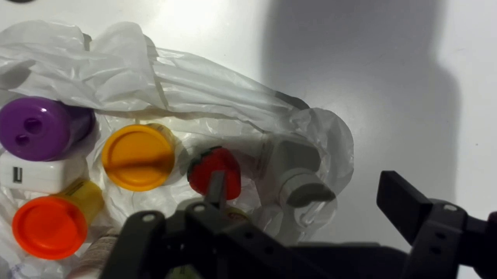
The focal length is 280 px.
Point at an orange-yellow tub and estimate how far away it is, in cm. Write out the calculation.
Pixel: (138, 156)
Endpoints: (101, 157), (174, 157)
Size in pixels = 174 − 101 = 73 px
True size ≈ 5.2 cm
Distance from the camera = focal length × true size / size in pixels = 280 × 5.2 / 73 = 19.9 cm
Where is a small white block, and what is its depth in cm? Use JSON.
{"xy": [42, 174], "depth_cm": 21.3}
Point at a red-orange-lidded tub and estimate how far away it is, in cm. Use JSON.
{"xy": [50, 227], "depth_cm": 21.8}
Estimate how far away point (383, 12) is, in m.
0.255
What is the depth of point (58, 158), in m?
0.219
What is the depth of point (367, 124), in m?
0.278
